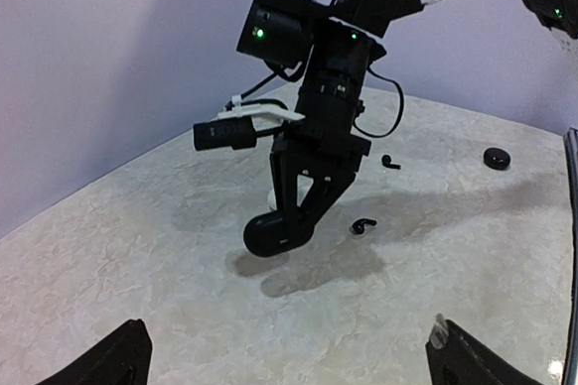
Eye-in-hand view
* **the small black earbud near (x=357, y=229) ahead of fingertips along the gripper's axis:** 267 mm
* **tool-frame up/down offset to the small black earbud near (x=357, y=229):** down: 143 mm
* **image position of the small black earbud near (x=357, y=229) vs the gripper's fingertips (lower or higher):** higher
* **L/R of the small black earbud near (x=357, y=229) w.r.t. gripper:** right
